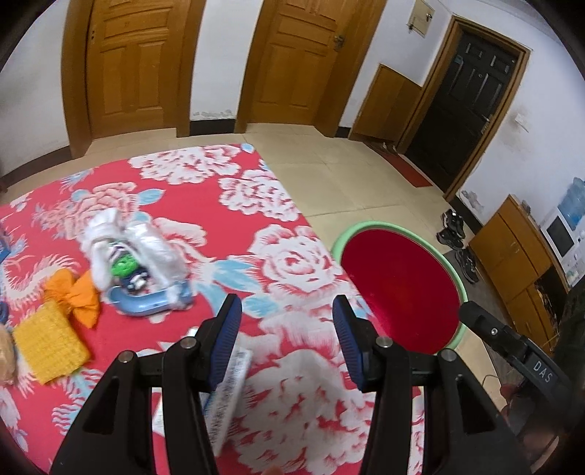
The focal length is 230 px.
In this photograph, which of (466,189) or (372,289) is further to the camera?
(466,189)

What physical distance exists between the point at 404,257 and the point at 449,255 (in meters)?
1.23

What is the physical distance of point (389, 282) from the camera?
44.6 centimetres

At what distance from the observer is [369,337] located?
82 millimetres

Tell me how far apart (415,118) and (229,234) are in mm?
2672

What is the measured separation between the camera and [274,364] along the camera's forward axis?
0.526 ft

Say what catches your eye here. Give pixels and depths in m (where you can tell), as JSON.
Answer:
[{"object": "table", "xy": [292, 263], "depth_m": 0.230}, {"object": "green-rimmed basin", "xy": [338, 240], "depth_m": 0.312}, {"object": "orange wrapper", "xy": [78, 296]}, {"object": "flat white printed packet", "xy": [230, 394], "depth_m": 0.122}]

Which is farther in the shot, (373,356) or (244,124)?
(244,124)

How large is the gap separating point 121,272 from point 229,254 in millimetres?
108

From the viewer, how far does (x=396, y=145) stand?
2281mm

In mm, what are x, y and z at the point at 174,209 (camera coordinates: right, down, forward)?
(-137, -38, 239)

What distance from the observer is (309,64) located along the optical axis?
59.42 inches

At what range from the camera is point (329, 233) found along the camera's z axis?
1.11 m

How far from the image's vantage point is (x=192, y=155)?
0.32 metres

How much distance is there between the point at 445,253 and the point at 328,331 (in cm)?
148.5

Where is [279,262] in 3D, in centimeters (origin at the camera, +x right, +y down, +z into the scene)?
(-1.0, 2.2, 22.7)

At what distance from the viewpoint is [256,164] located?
339 mm

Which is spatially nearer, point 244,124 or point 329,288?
point 329,288
